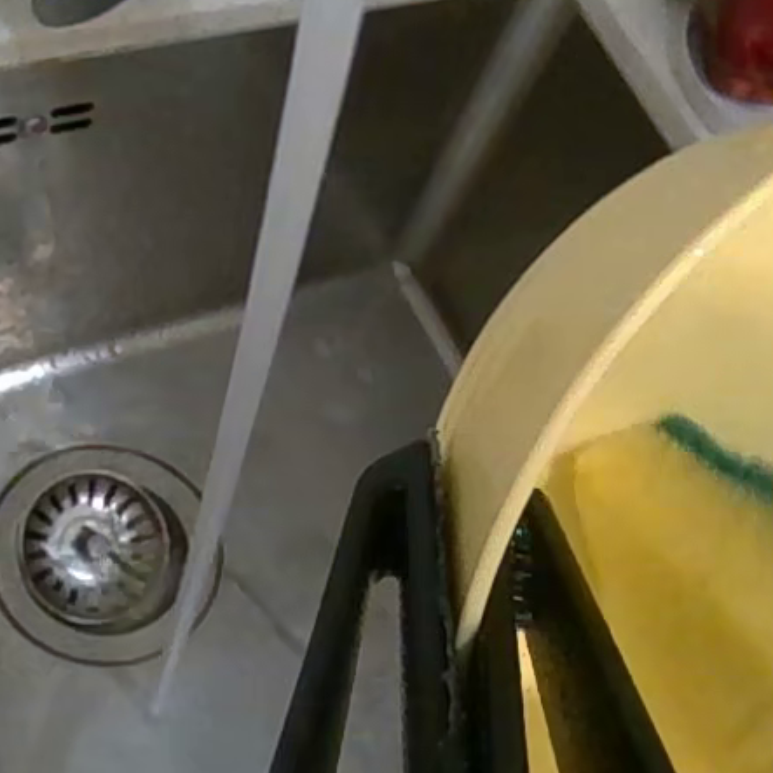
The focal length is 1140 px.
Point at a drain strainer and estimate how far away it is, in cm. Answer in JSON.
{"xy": [88, 515], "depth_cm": 57.8}
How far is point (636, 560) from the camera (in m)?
0.17
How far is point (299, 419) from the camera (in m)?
0.63
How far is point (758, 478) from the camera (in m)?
0.17
